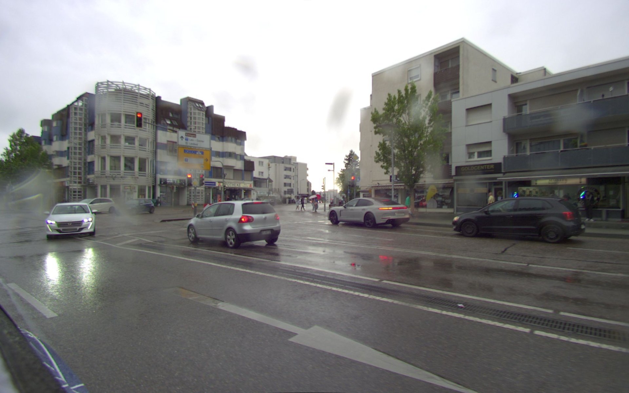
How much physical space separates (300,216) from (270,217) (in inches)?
437

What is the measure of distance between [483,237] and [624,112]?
16926 millimetres

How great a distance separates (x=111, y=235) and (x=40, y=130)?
7263 centimetres

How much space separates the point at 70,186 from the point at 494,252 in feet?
206

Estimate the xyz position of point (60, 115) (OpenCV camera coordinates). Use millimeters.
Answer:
(-46766, -14621, 61246)

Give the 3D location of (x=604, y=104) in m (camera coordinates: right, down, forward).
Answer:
(17.13, -5.12, 19.00)

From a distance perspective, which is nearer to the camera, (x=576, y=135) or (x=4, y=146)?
(x=576, y=135)

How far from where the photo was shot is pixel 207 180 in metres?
59.2

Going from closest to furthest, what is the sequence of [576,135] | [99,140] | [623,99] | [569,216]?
1. [569,216]
2. [623,99]
3. [576,135]
4. [99,140]

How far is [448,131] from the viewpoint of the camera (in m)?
28.5

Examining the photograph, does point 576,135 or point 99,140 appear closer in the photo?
point 576,135

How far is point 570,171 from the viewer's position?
19059 mm

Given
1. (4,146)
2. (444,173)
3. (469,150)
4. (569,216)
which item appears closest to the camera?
(569,216)

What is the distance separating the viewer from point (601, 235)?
1004cm

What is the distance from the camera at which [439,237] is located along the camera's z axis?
1043 centimetres

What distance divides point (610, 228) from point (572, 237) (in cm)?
251

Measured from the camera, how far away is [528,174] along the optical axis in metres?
20.7

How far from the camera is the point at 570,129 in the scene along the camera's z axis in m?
21.5

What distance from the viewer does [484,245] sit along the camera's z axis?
28.9 ft

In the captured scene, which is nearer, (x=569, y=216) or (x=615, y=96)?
(x=569, y=216)

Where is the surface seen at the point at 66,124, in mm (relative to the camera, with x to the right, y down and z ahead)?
(-44730, -12688, 60060)

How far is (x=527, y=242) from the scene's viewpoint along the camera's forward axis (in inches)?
366

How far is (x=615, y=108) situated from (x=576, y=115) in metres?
1.76
